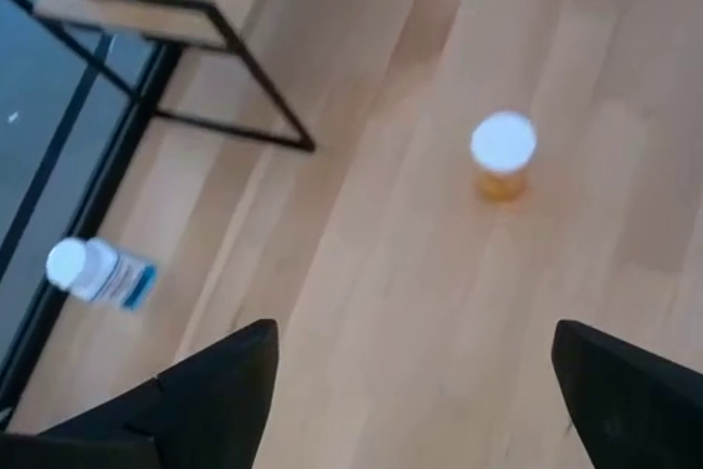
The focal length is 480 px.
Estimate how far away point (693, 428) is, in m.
0.064
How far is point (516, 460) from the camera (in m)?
0.345
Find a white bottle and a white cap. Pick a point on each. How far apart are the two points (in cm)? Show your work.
White bottle: at (96, 271), depth: about 40.0 cm
White cap: at (505, 134), depth: about 34.2 cm
Difference across the image: about 34.3 cm
Depth difference = 40.0 - 34.2 = 5.8 cm
Straight-line distance = sqrt(difference across the image^2 + depth difference^2) = sqrt(34.3^2 + 5.8^2) = 34.8 cm
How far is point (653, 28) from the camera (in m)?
0.403
